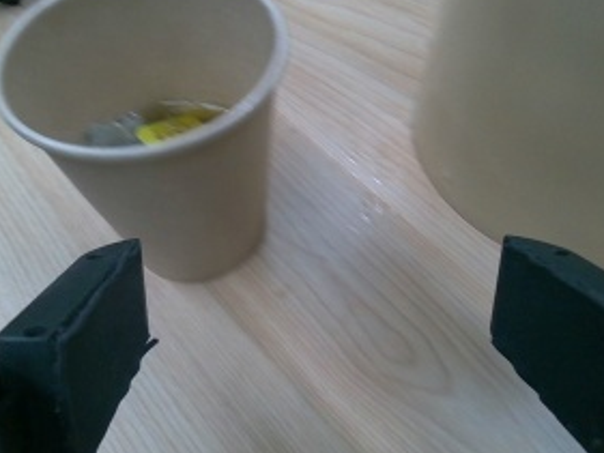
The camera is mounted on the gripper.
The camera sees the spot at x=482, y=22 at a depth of 13.3 centimetres.
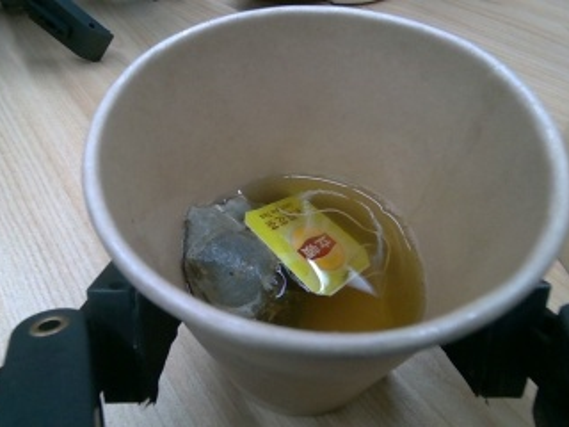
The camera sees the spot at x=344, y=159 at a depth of 10.6 centimetres.
